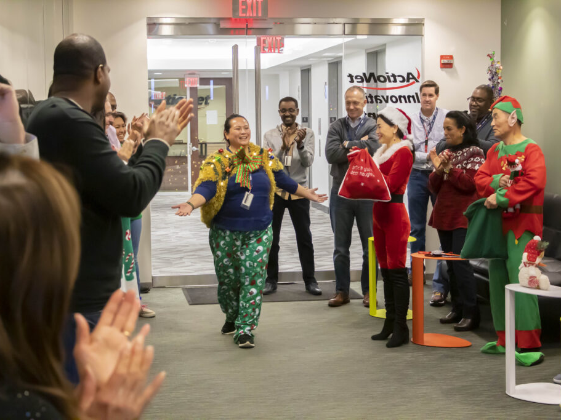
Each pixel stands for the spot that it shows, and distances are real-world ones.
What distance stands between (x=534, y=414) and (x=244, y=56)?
472 centimetres

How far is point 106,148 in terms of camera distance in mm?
1938

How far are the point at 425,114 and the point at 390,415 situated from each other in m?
3.70

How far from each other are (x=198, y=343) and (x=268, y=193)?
3.99 feet

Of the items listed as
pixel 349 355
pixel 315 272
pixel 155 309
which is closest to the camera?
pixel 349 355

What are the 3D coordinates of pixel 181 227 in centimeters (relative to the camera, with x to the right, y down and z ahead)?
(-102, 18, 724)

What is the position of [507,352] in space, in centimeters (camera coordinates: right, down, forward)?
(128, 80, 395)

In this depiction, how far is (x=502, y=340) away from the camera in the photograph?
4.74 meters

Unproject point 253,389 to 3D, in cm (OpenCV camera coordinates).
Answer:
(-16, 106, 413)

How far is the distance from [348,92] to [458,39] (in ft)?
5.69

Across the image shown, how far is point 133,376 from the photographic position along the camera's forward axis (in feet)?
3.66

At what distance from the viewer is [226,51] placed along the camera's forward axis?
721cm

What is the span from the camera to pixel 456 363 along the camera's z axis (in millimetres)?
4566

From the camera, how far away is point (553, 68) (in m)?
6.31

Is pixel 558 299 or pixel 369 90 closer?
pixel 558 299

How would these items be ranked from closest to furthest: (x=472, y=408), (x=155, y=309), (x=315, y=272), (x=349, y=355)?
(x=472, y=408)
(x=349, y=355)
(x=155, y=309)
(x=315, y=272)

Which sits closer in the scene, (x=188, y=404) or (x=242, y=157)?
(x=188, y=404)

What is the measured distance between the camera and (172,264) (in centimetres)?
745

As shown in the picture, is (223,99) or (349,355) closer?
(349,355)

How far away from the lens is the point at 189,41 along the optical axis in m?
7.09

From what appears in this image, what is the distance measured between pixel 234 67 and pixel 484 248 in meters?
3.59

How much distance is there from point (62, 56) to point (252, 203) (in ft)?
9.73

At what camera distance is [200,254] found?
740cm
